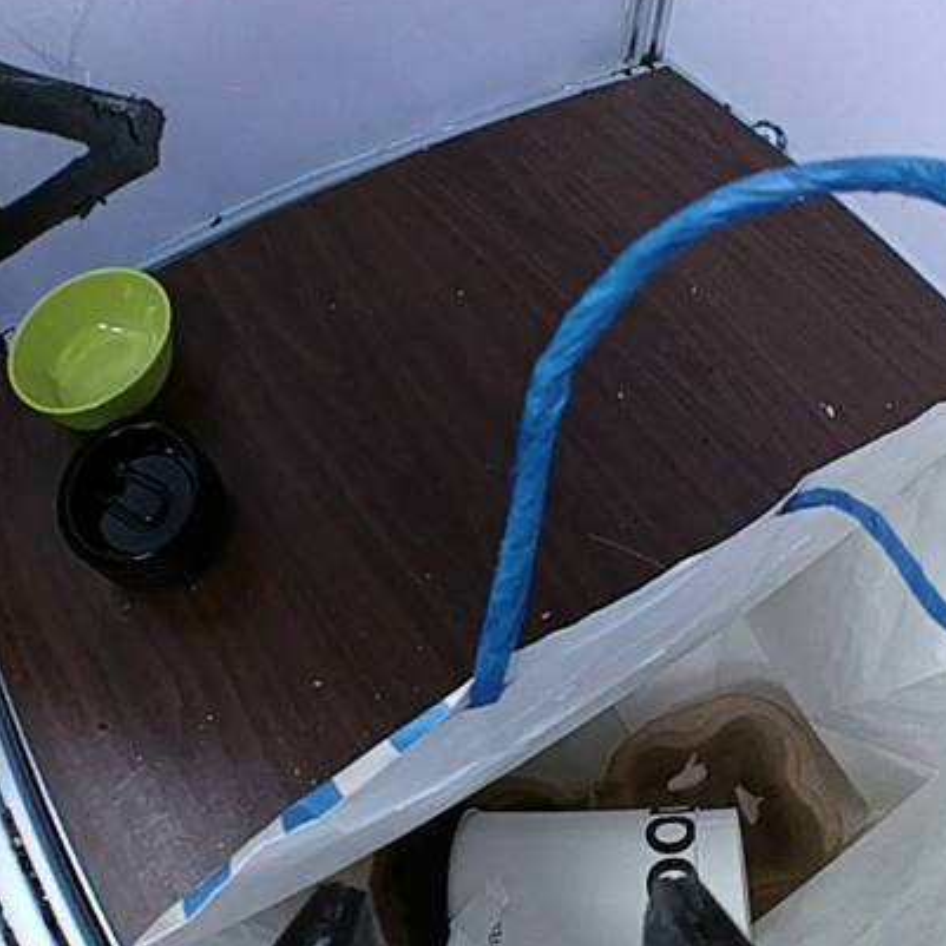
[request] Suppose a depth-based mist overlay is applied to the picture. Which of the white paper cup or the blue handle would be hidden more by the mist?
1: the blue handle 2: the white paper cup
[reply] 2
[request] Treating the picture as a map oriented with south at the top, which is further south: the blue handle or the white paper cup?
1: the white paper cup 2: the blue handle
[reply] 2
